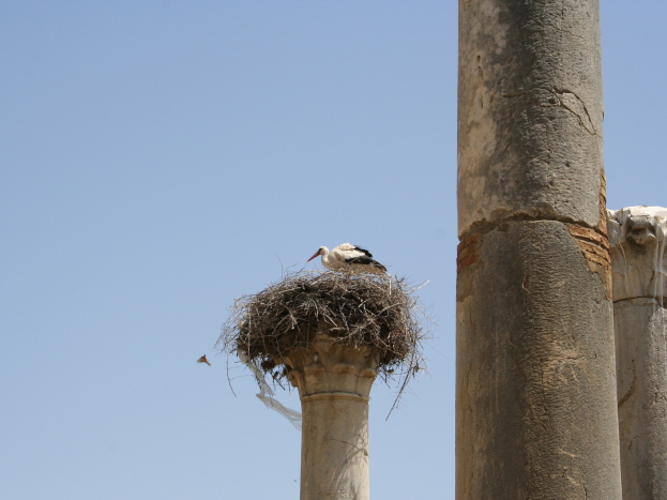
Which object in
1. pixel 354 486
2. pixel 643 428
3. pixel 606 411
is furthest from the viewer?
pixel 354 486

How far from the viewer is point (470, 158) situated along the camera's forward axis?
5.32m

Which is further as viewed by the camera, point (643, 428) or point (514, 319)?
point (643, 428)

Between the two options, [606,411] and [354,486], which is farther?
[354,486]

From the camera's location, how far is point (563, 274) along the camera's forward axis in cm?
492

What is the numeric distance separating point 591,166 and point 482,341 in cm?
96

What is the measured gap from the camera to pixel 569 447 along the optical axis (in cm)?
460

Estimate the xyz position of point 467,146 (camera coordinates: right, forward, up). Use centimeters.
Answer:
(62, 536, 48)

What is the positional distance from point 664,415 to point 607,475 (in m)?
3.89

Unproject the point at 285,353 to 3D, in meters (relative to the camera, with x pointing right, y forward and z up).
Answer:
(-0.51, 12.31, -1.10)

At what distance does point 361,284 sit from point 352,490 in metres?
2.50

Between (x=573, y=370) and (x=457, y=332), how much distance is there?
0.61 meters

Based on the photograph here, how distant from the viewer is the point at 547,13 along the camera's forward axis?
5288mm

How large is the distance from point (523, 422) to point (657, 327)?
429cm

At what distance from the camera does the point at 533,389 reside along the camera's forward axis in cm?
470

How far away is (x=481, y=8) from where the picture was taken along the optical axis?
5.49 meters

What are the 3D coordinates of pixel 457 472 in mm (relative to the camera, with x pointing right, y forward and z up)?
(525, 4911, -942)

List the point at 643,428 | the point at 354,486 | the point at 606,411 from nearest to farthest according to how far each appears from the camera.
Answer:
the point at 606,411, the point at 643,428, the point at 354,486

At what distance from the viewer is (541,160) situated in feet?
16.6

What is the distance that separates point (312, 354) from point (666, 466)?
15.3ft

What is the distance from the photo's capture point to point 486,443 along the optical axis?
4738mm

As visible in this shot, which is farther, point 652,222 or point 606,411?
point 652,222

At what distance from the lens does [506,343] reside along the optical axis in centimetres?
482
